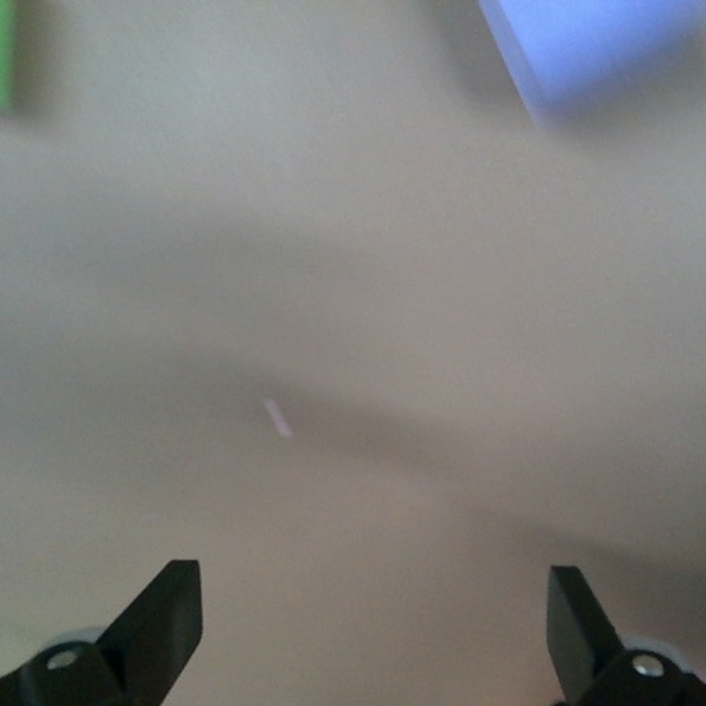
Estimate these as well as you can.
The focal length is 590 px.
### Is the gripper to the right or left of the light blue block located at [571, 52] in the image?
left

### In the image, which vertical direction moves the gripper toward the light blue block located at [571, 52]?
up

